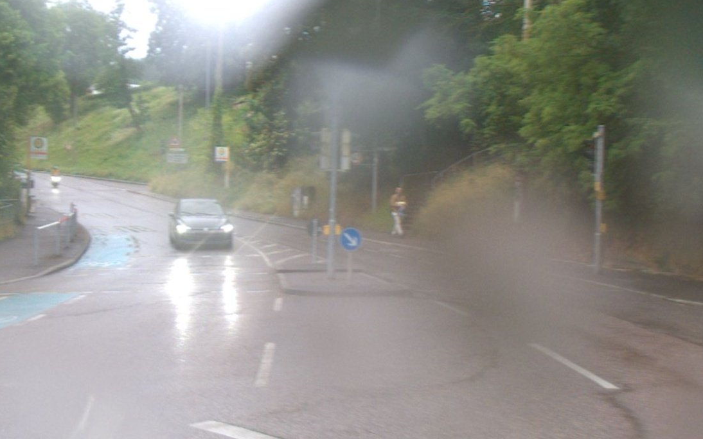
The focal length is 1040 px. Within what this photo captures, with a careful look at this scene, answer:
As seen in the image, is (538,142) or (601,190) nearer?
(601,190)

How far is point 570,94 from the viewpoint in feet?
86.9

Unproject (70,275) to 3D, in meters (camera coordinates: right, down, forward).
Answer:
(-6.23, 1.18, 22.63)

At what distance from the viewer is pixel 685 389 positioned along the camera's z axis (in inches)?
375

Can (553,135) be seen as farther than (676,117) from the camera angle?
Yes

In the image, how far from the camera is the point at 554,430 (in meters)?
7.66

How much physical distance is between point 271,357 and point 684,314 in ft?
24.6

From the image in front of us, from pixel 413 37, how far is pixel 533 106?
50.1 feet

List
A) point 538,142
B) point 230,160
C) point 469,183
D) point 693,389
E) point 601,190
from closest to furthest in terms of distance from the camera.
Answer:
point 693,389, point 601,190, point 538,142, point 469,183, point 230,160

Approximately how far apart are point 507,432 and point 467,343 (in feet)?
16.0

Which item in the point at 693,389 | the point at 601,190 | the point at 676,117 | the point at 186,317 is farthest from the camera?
the point at 601,190

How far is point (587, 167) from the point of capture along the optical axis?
92.1ft

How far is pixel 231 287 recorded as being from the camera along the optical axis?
2000 centimetres

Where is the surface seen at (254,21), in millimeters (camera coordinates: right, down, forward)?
(-4265, -8320, 45515)

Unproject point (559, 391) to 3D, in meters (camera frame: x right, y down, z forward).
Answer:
(1.84, 1.46, 9.40)

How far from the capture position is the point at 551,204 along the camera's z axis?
32735 millimetres

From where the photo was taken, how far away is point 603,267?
81.5 feet

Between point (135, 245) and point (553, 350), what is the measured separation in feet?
68.7

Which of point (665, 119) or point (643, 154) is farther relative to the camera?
point (643, 154)

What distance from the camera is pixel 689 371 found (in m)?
10.8

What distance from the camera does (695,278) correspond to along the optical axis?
22.2m

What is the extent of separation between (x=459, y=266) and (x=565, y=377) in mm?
16254

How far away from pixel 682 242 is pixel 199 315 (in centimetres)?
1403
